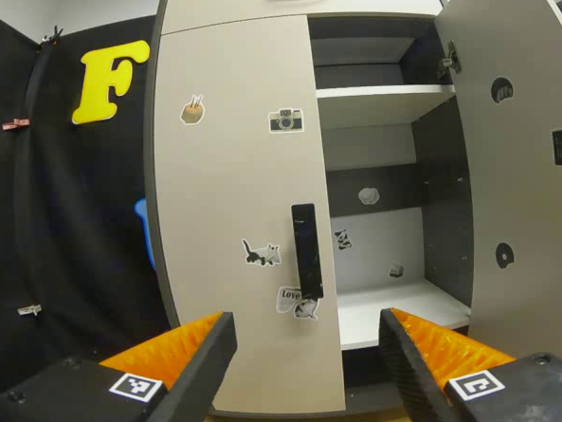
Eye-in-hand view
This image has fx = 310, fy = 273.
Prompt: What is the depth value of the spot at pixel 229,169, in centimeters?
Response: Somewhere near 41.4 cm.

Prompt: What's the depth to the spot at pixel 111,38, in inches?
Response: Roughly 30.6 in.

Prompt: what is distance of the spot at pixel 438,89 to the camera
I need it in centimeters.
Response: I'd say 41.1 cm.

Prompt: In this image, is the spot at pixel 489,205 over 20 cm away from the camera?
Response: yes

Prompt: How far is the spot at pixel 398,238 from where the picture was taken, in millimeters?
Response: Approximately 703 mm.

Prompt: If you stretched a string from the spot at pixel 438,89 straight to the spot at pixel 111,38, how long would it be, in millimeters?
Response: Around 1044 mm.

